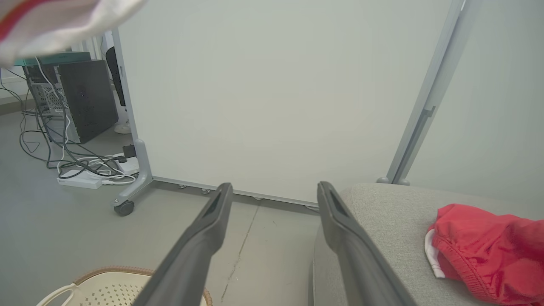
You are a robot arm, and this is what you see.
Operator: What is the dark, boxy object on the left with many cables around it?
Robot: It looks like a computer tower.
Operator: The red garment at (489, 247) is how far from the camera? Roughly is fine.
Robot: 23 centimetres
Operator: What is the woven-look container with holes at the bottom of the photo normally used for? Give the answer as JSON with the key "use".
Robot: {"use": "holding laundry or other household items"}
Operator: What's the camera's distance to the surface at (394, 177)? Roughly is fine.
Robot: 75 centimetres
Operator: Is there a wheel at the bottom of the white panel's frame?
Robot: Yes, there is a black wheel at the bottom of the frame.
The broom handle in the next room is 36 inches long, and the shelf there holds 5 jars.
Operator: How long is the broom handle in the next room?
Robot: The broom handle is 36 inches long.
